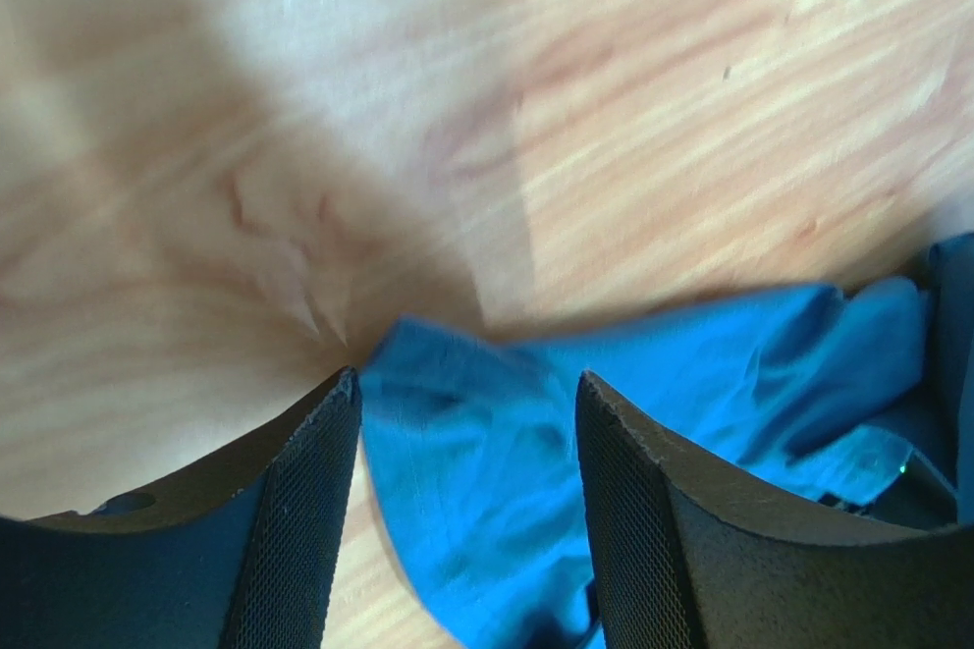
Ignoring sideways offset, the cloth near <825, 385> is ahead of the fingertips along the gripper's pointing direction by 73 mm.
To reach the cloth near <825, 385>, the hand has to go right.
